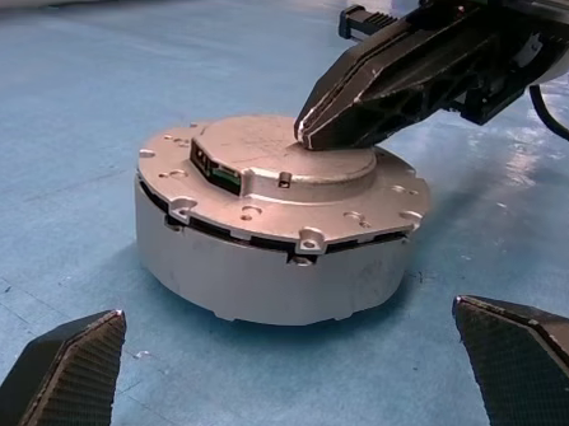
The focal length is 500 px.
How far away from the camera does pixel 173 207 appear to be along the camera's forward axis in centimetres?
13.3

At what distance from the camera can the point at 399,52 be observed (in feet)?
0.528

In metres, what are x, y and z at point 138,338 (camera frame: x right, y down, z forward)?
(-0.043, 0.037, 0.141)

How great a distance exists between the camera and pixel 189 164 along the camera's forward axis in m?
0.154

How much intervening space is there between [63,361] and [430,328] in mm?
116

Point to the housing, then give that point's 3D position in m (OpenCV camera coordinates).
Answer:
[267,257], at (-0.004, 0.012, 0.126)

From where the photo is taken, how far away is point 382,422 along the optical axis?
4.86 inches

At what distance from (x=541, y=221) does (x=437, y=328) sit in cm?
10.7

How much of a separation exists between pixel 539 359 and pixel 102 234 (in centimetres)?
15.6

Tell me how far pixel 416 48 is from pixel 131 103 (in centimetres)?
21.4

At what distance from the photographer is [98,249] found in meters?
0.178

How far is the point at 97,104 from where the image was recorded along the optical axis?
0.315 metres

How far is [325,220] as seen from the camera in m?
0.135

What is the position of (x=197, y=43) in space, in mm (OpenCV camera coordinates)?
(-84, -162, 488)

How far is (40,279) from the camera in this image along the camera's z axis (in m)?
0.159

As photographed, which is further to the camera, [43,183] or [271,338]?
[43,183]

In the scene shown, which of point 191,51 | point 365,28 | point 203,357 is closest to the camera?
point 203,357

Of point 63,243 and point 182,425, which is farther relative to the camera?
point 63,243
